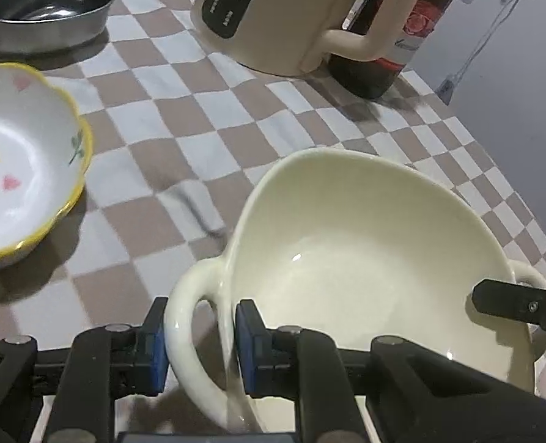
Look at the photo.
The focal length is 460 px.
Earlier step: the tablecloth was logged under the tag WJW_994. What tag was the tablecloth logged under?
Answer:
WJW_994
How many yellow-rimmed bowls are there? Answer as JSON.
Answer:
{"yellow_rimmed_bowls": 1}
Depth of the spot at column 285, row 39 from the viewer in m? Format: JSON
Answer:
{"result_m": 0.385}
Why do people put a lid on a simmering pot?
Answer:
A lid keeps heat and steam in, so the food cooks faster and dries out less.
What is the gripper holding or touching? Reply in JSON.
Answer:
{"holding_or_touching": "cream two-handled bowl"}
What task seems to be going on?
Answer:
The gripper seems to be picking up or placing a piece of tableware on a table.
